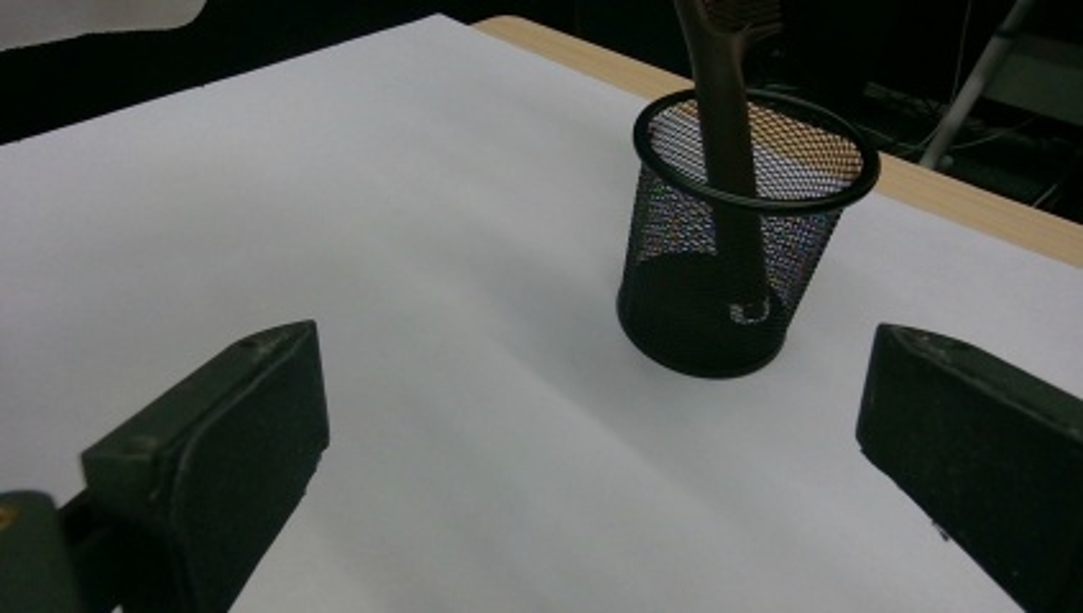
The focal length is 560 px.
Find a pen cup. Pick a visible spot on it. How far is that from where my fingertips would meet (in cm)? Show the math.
Where the fingertips would meet: at (584, 337), depth ≈ 11.2 cm
Pen cup: at (708, 335), depth ≈ 23.8 cm
Forward = object depth - fingertip depth = 23.8 - 11.2 = 12.6 cm
Right of the fingertips ≈ 6.3 cm
Down from the fingertips ≈ 0.7 cm
Straight-line distance = √(forward² + right² + down²) = √(12.6² + 6.3² + 0.7²) = 14.1 cm
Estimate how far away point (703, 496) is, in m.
0.21
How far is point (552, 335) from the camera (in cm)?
26.9
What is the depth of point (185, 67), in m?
0.68
